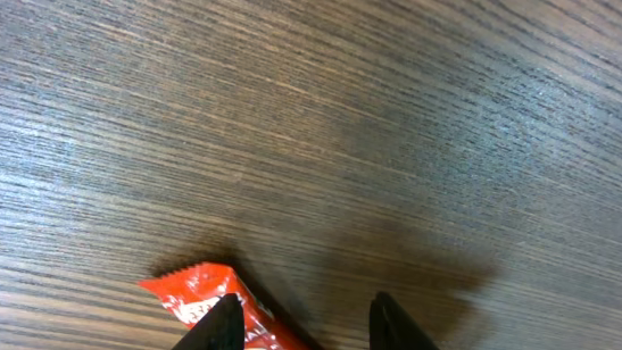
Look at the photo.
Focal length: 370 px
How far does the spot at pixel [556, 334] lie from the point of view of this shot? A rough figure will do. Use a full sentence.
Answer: The spot at pixel [556, 334] appears at a camera distance of 0.19 m.
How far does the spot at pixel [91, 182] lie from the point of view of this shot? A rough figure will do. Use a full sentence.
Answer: The spot at pixel [91, 182] appears at a camera distance of 0.11 m.
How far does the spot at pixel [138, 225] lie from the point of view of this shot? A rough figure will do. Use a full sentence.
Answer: The spot at pixel [138, 225] appears at a camera distance of 0.12 m.
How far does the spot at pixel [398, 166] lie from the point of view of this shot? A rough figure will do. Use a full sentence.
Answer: The spot at pixel [398, 166] appears at a camera distance of 0.12 m.
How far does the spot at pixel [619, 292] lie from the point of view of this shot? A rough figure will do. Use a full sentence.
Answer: The spot at pixel [619, 292] appears at a camera distance of 0.18 m.
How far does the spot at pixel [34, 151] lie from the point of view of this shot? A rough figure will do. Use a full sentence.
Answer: The spot at pixel [34, 151] appears at a camera distance of 0.10 m.
